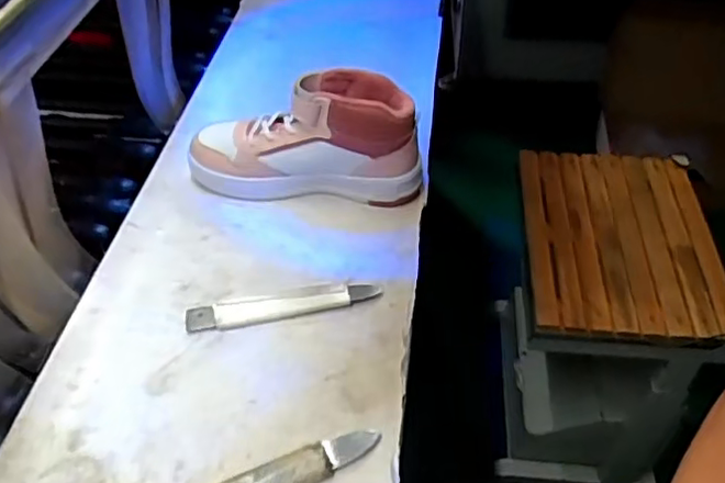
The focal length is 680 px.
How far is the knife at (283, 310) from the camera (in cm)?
60.0
